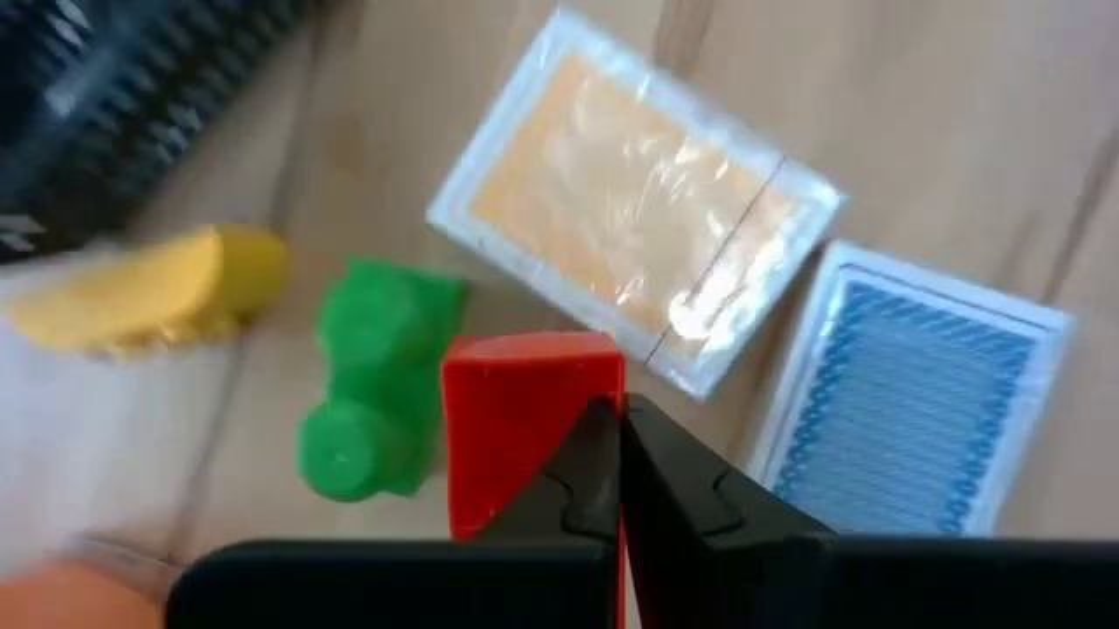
- Is the yellow block near (159, 294) narrow enough to grasp if the fingers open to 3 in?
1. Yes 2. No
- 1. Yes
- which direction does the plastic-wrapped orange card pack need to be dragged to reach the green block near (373, 399), right or left?
1. left 2. right
- 1. left
- In camera terms, the target is the red block near (521, 420): what left/right, up/down and forward/back move should the plastic-wrapped orange card pack near (630, 201) make to get there?
1. left by 1.0 in / down by 1.9 in / back by 1.9 in 2. right by 1.0 in / down by 1.9 in / back by 1.9 in 3. right by 1.0 in / up by 1.9 in / back by 1.9 in 4. left by 1.0 in / up by 1.9 in / back by 1.9 in
- 1. left by 1.0 in / down by 1.9 in / back by 1.9 in
- Pretend the robot grabs the green block near (373, 399) and brings it to the blue-backed card. Does the gripper carry it left or right in the frame?
1. left 2. right
- 2. right
- Is the plastic-wrapped orange card pack narrow enough for the robot's fingers, which open to 3 in?
1. No 2. Yes
- 1. No
- Direction check: does moving the yellow block near (159, 294) to the green block near (373, 399) mean going left or right in the image?
1. right 2. left
- 1. right
- The red block near (521, 420) is the target. Does the blue-backed card need to go farther from the camera or closer to it to reach it? Choose one.
1. farther 2. closer
- 2. closer
- Ignoring left and right, is the red block near (521, 420) up or down from the yellow block near (159, 294) in the picture?
1. up 2. down
- 2. down
